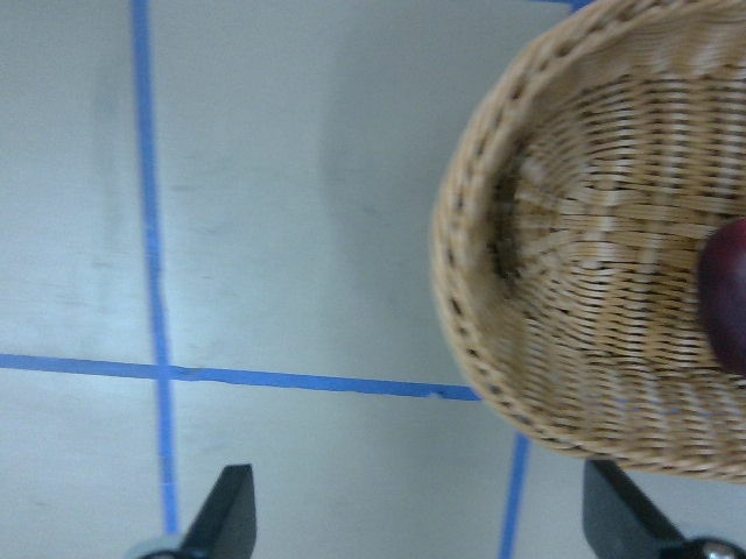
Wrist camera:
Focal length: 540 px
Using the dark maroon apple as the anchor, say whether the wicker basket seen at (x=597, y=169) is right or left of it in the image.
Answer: left
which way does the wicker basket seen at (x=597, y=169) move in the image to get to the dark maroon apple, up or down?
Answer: down
